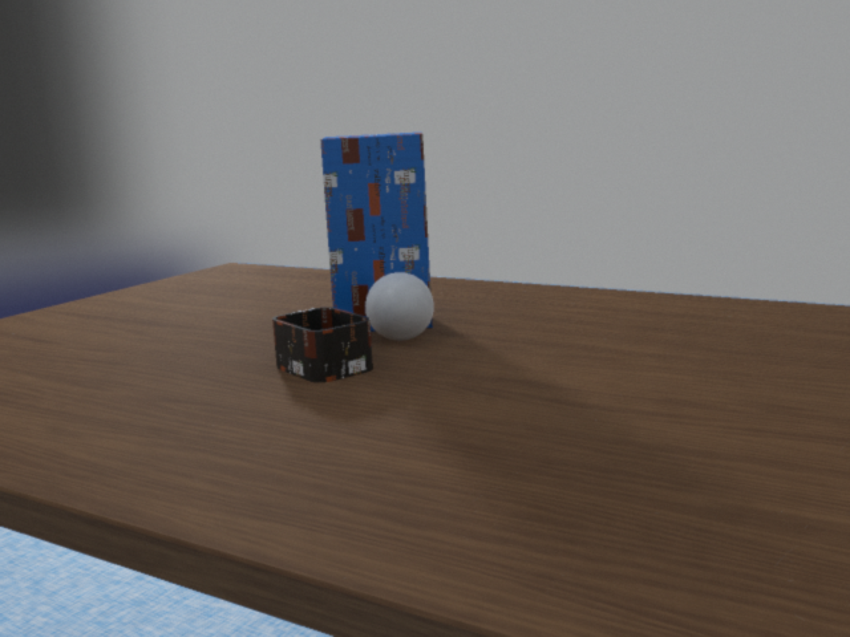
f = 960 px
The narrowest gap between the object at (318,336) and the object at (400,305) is 1.7 inches.
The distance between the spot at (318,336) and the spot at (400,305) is 4.8 inches.
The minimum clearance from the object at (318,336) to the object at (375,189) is 3.1 inches.
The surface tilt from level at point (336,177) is 90°.
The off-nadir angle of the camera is 77°.
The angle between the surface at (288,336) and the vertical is 0°.
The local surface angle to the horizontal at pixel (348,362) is 90°.
